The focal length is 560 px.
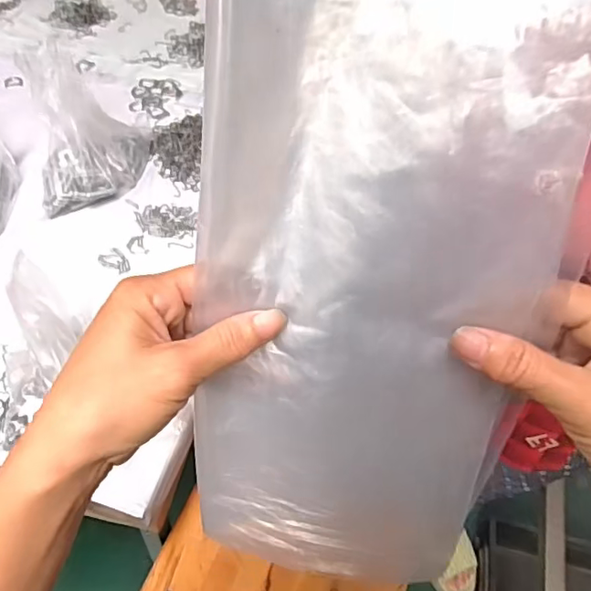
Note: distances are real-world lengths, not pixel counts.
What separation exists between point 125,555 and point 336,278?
121.3 centimetres

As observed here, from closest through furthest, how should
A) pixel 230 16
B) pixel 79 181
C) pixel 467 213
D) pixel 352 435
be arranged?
1. pixel 230 16
2. pixel 467 213
3. pixel 352 435
4. pixel 79 181

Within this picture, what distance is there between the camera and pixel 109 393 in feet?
0.709

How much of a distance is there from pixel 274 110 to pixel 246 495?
19.6cm

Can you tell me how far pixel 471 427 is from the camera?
273mm

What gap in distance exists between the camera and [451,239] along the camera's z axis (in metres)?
0.234

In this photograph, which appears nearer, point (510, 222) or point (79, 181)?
point (510, 222)

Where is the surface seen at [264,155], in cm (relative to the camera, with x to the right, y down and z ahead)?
(-1.3, -5.5, 23.0)

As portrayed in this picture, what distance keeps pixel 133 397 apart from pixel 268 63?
13.8 centimetres

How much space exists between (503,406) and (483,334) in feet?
0.155

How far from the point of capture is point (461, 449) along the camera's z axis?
277 mm

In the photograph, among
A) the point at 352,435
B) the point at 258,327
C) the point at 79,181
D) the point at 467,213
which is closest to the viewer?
the point at 467,213

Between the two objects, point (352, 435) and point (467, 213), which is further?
point (352, 435)

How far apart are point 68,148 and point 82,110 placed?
7.7 cm

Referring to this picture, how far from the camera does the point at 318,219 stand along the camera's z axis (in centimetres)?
24.1

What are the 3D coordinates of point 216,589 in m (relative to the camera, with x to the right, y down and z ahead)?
(-0.097, 0.364, 0.653)

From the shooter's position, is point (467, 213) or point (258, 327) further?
point (258, 327)

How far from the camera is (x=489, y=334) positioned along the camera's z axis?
244 mm

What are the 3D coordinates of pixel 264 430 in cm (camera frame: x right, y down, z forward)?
(-1.6, 7.0, 28.2)

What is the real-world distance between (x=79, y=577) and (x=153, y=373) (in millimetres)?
1199

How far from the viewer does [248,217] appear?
0.238 metres

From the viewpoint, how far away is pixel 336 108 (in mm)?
226

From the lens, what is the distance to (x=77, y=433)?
0.696 feet
